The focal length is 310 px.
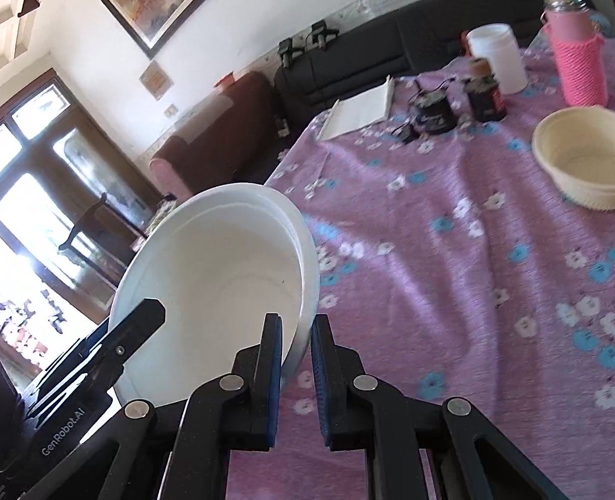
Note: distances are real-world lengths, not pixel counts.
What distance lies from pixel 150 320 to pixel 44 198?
10.478 feet

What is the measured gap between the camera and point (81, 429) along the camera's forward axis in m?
0.090

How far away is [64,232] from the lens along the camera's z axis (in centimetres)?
231.8

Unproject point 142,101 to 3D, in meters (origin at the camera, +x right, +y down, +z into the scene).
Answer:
(-1.507, -1.367, 2.289)

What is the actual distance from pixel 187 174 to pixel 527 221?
1.393 m

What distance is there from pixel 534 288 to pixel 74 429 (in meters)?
0.312

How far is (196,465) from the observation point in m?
0.049

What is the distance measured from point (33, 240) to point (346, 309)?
3163 mm

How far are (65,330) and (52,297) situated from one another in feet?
1.267

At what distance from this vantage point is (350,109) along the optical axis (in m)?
0.671

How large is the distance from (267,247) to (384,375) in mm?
145

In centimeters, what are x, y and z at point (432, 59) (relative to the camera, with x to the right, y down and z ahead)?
(57.9, -85.3, 110.8)

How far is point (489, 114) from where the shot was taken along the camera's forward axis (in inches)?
14.00

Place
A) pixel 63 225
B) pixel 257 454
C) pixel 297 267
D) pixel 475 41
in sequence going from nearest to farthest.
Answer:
pixel 297 267, pixel 257 454, pixel 475 41, pixel 63 225

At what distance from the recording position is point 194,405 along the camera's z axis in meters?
0.067

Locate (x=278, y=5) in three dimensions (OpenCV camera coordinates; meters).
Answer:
(-0.150, -1.431, 1.371)

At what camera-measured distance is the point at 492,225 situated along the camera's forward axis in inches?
10.40

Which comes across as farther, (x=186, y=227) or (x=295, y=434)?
(x=295, y=434)

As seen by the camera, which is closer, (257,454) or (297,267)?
(297,267)

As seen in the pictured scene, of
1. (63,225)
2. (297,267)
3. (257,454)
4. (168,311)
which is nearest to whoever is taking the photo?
(297,267)

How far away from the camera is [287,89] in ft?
5.145

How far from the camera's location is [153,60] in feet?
6.209

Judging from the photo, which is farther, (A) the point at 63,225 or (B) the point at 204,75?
(A) the point at 63,225
